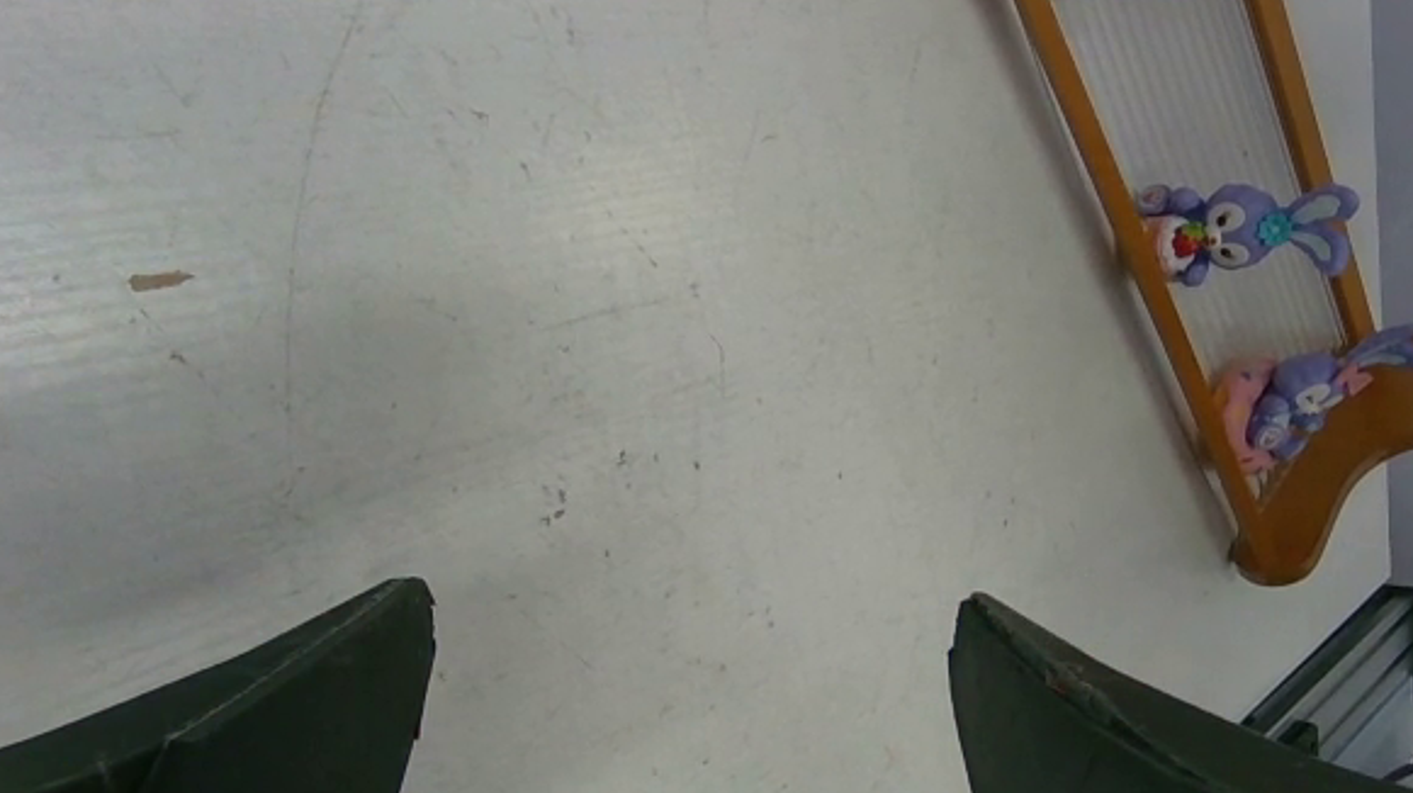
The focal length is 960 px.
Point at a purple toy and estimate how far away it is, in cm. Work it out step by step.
Position in the image: (1229, 227)
Edges: (1247, 186), (1247, 266)
Size in the image = 266 - 186 = 80 px
Real size ≈ 3.4 cm
Distance = focal length * real size / size in the image = 960 * 3.4 / 80 = 40.8 cm
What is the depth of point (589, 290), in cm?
27.6
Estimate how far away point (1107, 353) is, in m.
0.442
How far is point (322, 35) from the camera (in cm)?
22.6
